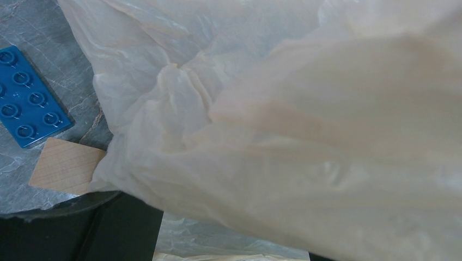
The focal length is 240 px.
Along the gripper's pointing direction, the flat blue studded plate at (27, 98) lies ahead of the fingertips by 1.4 inches.
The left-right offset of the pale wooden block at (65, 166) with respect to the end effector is 4.0 inches left.
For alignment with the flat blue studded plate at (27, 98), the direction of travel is left.
